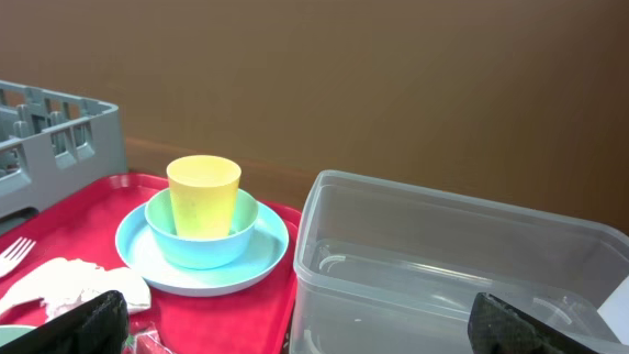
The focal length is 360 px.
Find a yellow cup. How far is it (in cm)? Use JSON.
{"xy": [203, 175], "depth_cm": 37.3}
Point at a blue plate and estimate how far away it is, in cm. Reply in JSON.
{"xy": [217, 281], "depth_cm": 34.3}
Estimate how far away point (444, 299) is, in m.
0.37
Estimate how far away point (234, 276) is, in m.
0.35
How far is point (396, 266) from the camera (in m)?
0.41
